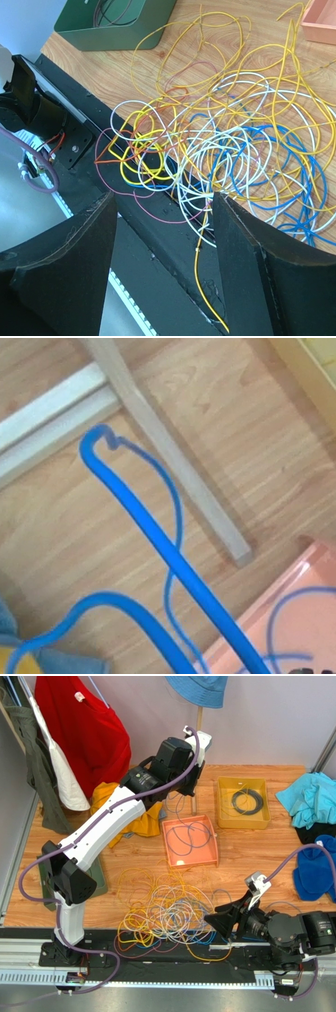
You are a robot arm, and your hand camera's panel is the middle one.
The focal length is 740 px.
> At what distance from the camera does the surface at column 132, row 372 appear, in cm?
50.4cm from the camera.
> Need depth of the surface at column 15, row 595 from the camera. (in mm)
Approximately 475mm.
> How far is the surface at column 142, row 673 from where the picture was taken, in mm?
The depth is 446mm.
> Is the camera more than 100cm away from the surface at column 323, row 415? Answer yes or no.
No
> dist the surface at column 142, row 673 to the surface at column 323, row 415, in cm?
That's roughly 19.4cm.
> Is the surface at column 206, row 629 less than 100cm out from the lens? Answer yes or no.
Yes
